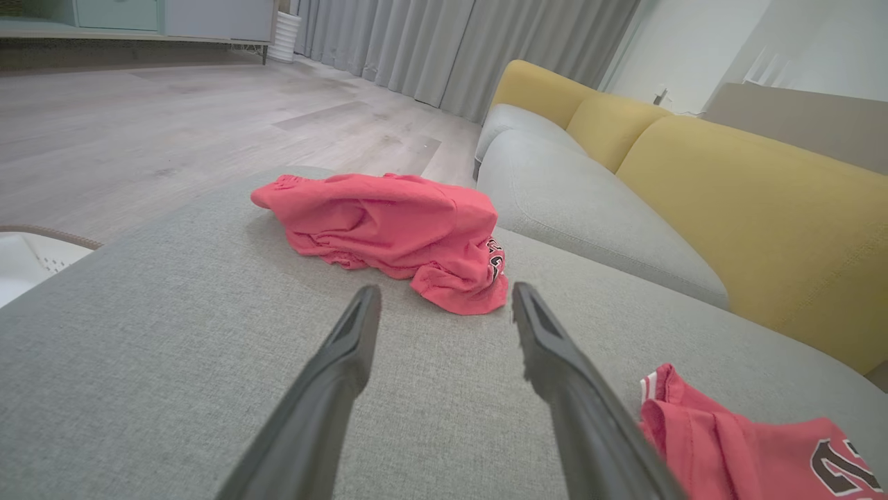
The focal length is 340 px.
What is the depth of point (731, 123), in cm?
144.1
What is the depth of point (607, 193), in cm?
99.3
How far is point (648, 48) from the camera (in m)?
2.502
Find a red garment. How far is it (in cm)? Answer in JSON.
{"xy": [402, 224], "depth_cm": 27.5}
